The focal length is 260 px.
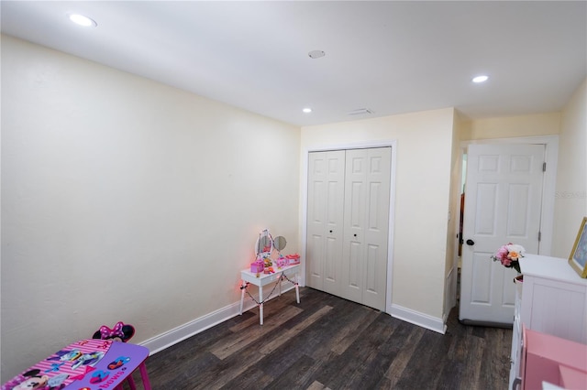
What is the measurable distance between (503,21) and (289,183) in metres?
2.78

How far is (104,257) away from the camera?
1.99m

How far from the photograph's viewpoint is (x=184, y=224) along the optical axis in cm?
251

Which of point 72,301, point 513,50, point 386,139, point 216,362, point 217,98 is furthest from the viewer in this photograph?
point 386,139

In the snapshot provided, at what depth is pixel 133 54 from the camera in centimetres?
176

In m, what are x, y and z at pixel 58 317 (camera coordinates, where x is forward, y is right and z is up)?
(1.80, -1.66, -0.86)

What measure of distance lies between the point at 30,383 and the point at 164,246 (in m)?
1.15

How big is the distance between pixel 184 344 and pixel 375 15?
2981mm

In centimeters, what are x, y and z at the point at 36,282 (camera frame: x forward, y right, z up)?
(170, -171, -58)

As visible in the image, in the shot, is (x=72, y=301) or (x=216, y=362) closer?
(x=72, y=301)

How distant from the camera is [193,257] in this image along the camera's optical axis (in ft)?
8.48

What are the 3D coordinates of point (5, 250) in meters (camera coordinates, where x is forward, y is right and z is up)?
(1.58, -1.78, -0.34)

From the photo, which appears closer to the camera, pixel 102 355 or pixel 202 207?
pixel 102 355

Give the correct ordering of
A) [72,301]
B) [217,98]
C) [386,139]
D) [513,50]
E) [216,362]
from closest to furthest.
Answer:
[513,50], [72,301], [216,362], [217,98], [386,139]

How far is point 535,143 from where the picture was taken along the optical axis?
2805 millimetres

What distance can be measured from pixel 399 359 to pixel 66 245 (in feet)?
9.39

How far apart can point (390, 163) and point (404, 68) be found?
144 cm

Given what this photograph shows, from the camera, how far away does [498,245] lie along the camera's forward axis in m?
2.92

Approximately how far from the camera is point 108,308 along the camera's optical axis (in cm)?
203

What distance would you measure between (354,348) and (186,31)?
2.88 m

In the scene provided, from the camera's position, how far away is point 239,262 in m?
3.04

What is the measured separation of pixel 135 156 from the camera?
214 centimetres

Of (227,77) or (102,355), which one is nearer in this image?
(102,355)
